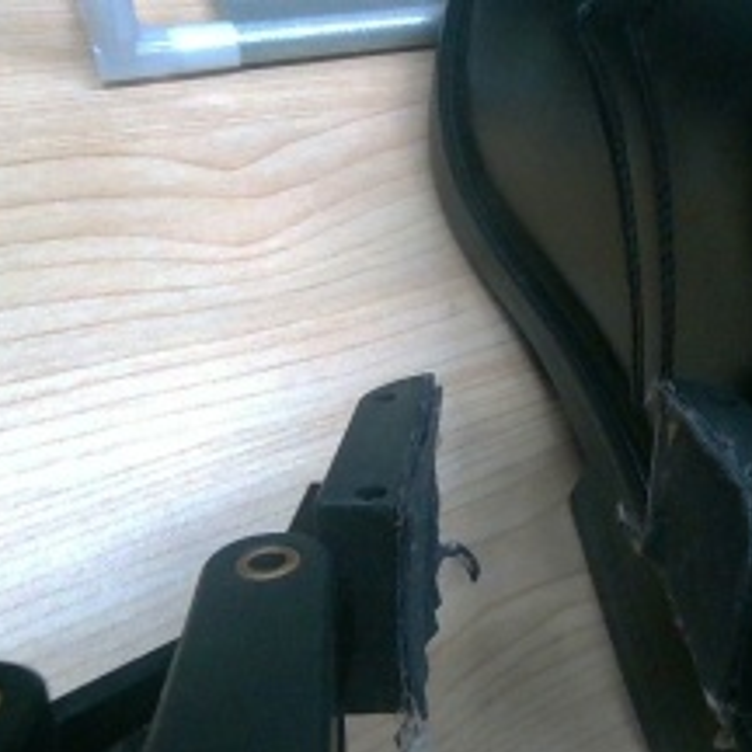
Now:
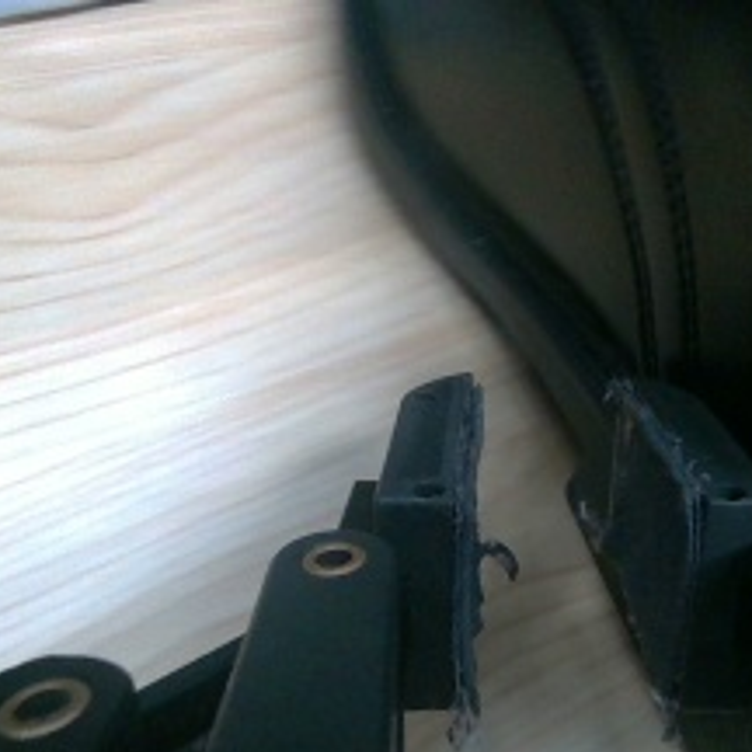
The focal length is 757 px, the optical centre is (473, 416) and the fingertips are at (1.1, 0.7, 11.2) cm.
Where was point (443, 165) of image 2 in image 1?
[500, 213]
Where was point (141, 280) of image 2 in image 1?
[273, 298]
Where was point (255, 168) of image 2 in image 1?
[371, 211]
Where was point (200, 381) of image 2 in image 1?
[305, 388]
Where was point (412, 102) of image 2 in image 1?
[486, 159]
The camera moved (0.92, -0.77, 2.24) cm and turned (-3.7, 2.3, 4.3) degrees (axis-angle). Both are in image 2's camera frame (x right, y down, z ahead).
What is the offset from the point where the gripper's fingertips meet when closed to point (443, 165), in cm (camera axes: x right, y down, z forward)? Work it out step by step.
In image 1: (500, 213)
Lens distortion: small
With the camera's turn undone = (500, 213) rotated by (3.7, -2.3, -4.3) degrees = (452, 159)
Shift in x = 452 - 443 = 9 px, too small to triangulate
Depth by eye ≈ 14.4 cm
Right of the camera = (x - centre x) × depth / focal length = (443 - 473) × 14.4 / 757 = -0.6 cm
Down from the camera = (y - centre y) × depth / focal length = (165 - 416) × 14.4 / 757 = -4.8 cm
Offset = (right, down, depth) - fingertips = (-0.6, -4.8, 14.4) - (1.1, 0.7, 11.2) = (-1.7, -5.5, 3.2) cm
Between the fingers? no
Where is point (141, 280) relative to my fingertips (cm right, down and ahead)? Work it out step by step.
In image 1: (273, 298)
Lens distortion: small
With the camera's turn undone = (273, 298) rotated by (3.7, -2.3, -4.3) degrees = (227, 263)
Shift in x = 227 - 141 = 86 px
Pixels from centre = 227 - 473 = -246 px
Depth = (focal length × move right - pixels from centre × move ahead) / shift = (757 × 0.92 - (-246) × 2.24) / 86 = (696.44 - (-551.04)) / 86 = 1247.48 / 86 = 14.5 cm
Right of the camera = (x - centre x) × depth / focal length = (141 - 473) × 14.5 / 757 = -6.4 cm
Down from the camera = (y - centre y) × depth / focal length = (280 - 416) × 14.5 / 757 = -2.6 cm
Offset = (right, down, depth) - fingertips = (-6.4, -2.6, 14.5) - (1.1, 0.7, 11.2) = (-7.5, -3.3, 3.3) cm
Between the fingers? no
